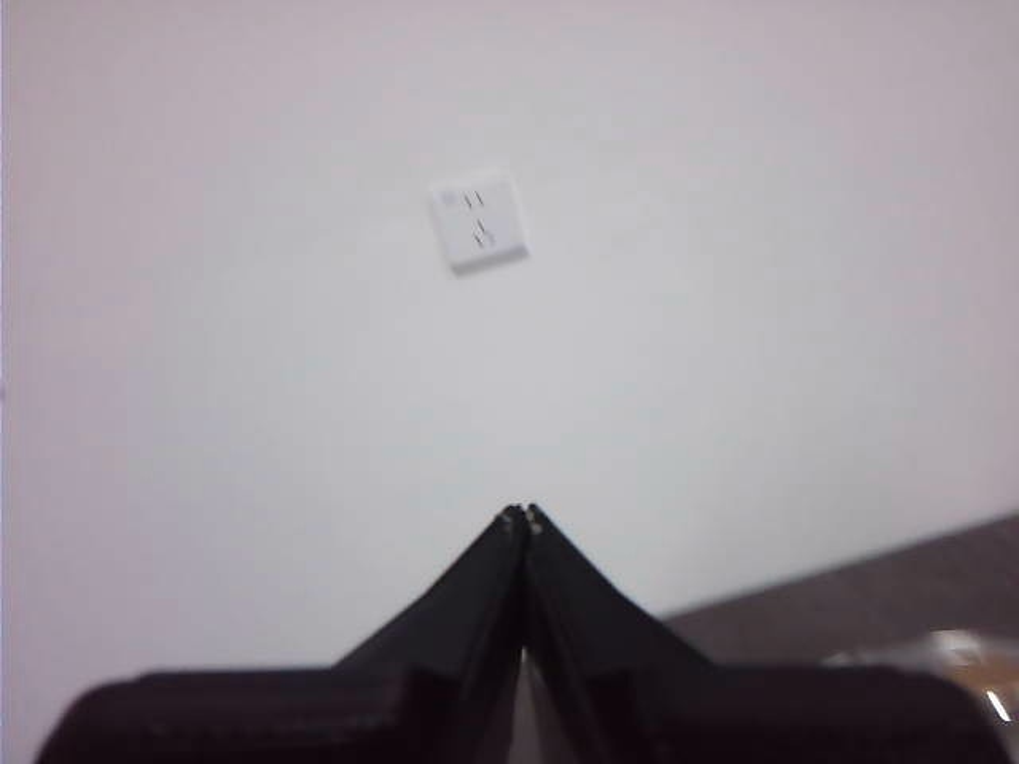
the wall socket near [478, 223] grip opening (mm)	101
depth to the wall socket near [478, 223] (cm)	83.1
